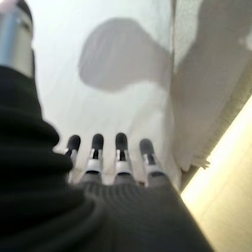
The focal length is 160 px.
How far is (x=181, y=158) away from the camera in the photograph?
0.367 metres

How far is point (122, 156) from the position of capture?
0.137m

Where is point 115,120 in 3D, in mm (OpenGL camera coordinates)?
(-23, 12, -331)

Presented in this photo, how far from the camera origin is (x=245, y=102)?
1.239 ft

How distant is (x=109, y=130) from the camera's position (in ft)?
1.094

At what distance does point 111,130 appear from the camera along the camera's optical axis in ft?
1.090

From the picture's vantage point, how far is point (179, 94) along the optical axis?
0.333m

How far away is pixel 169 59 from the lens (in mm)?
313

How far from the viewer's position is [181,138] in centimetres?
35.5

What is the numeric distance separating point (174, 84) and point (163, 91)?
0.025 metres

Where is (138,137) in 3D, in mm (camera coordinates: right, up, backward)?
(24, -24, -325)
